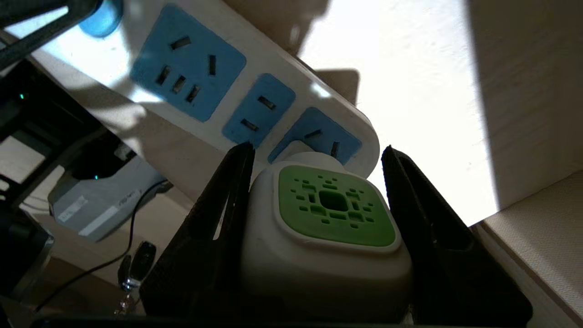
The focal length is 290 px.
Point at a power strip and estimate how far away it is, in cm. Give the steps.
Pixel: (200, 82)
Edge pixels: (192, 134), (252, 26)
Span in the image = √((252 - 192)² + (134 - 26)²) = 124 px
Actual span ≈ 5.8 cm
Depth = focal length · actual span / span in the image = 290 · 5.8 / 124 = 13.6 cm
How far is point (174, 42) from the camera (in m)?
0.124
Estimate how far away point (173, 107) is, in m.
0.138
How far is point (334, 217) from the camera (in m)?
0.085
